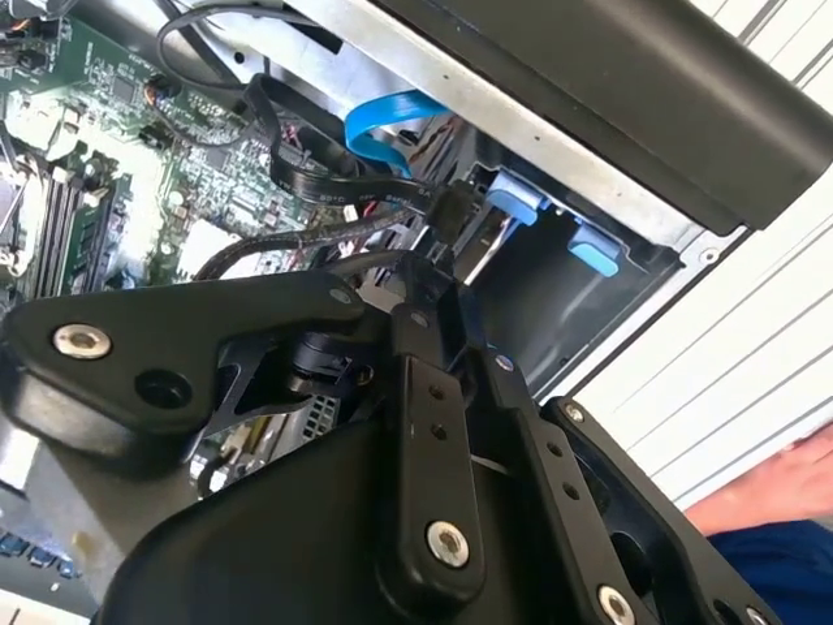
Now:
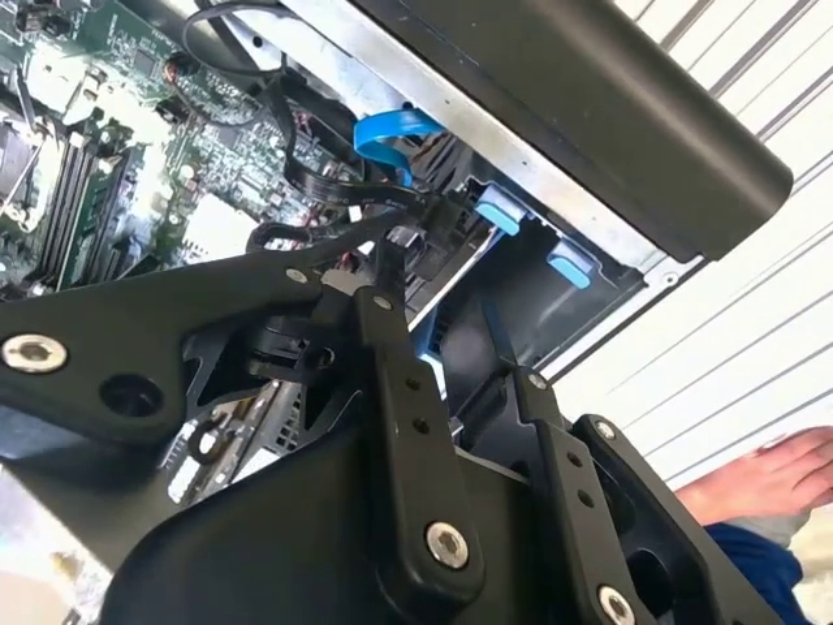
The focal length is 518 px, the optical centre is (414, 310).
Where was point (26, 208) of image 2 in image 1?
[15, 252]
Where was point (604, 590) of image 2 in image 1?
on the gripper
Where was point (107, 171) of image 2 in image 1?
[93, 204]
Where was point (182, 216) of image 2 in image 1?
[175, 246]
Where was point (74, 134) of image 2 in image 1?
[57, 169]
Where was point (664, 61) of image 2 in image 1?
[685, 9]
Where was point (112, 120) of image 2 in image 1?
[96, 152]
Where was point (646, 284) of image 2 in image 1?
[682, 264]
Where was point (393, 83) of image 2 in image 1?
[384, 62]
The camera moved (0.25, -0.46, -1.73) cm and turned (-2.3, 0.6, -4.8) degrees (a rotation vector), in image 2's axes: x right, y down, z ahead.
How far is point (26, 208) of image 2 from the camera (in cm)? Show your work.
Match in image 1: (15, 252)
Lens distortion: small
Without the rotation = (15, 252) rotated by (2.3, -0.6, 4.8) degrees = (11, 196)
Disparity in x = 11 − 26 = -15 px
Pixels from centre = 11 − 414 = -403 px
Depth = (focal length × move right − pixels from centre × move ahead) / disparity = (518 × 0.25 − (-403) × (-1.73)) / (-15) = (129.5 − 697.19) / (-15) = -567.69 / (-15) = 37.8 cm
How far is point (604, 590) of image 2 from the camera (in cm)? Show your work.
Match in image 1: it moves with the camera, so can't triangulate
Estimated depth ≈ 6.9 cm
